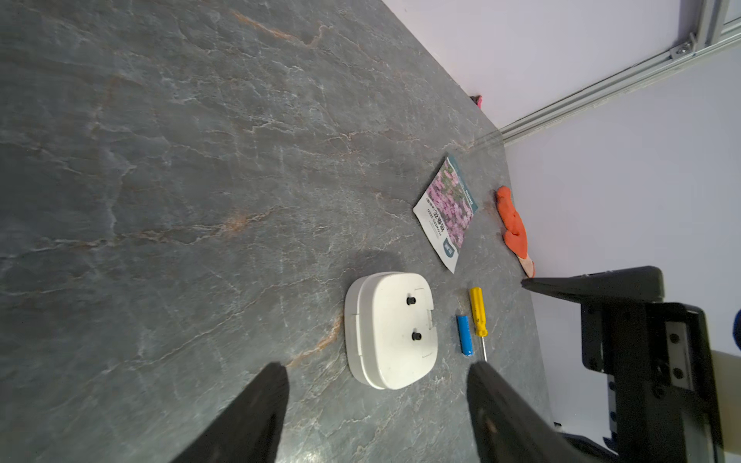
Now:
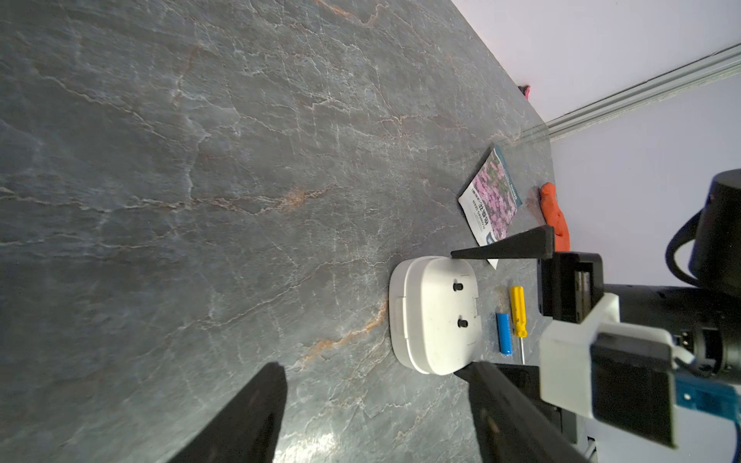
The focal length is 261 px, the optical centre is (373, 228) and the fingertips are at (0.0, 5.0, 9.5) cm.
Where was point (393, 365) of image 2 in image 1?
[349, 381]
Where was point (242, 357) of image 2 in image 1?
[178, 393]
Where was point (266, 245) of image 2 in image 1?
[203, 275]
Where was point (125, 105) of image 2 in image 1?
[32, 143]
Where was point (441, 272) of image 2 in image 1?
[393, 288]
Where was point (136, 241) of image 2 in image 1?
[47, 285]
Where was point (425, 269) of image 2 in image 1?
[377, 287]
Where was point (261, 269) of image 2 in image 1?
[199, 299]
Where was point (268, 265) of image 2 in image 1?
[207, 294]
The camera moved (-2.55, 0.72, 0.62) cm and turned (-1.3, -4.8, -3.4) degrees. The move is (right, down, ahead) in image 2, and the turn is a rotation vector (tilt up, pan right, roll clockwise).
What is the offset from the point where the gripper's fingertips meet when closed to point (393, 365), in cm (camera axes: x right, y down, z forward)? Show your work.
Same point in image 1: (349, 381)
Lens distortion: small
With the camera's turn undone = (349, 381) rotated by (1.3, 4.8, 3.4) degrees = (362, 371)
Shift in x = 362 - 393 = -31 px
Pixels from centre = 362 - 373 = -11 px
Depth = (focal length * move right - pixels from centre * move ahead) / shift = (261 * (-2.55) - (-11) * 0.62) / (-31) = (-665.55 - (-6.82)) / (-31) = -658.73 / (-31) = 21.2 cm
Right of the camera: about 1.6 cm
Down from the camera: about 10.6 cm
From the fingertips = (right, down, depth) - fingertips = (1.6, 10.6, 21.2) - (0.0, 5.0, 9.5) = (1.6, 5.6, 11.7) cm
Between the fingers? no
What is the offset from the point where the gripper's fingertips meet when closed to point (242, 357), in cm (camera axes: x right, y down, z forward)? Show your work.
Same point in image 1: (178, 393)
Lens distortion: small
With the camera's turn undone = (178, 393) rotated by (1.3, 4.8, 3.4) degrees = (204, 365)
Shift in x = 204 - 242 = -38 px
Pixels from centre = 204 - 373 = -169 px
Depth = (focal length * move right - pixels from centre * move ahead) / shift = (261 * (-2.55) - (-169) * 0.62) / (-38) = (-665.55 - (-104.78)) / (-38) = -560.77 / (-38) = 14.8 cm
Right of the camera: about -7.5 cm
Down from the camera: about 6.9 cm
From the fingertips = (right, down, depth) - fingertips = (-7.5, 6.9, 14.8) - (0.0, 5.0, 9.5) = (-7.5, 1.9, 5.3) cm
Between the fingers? no
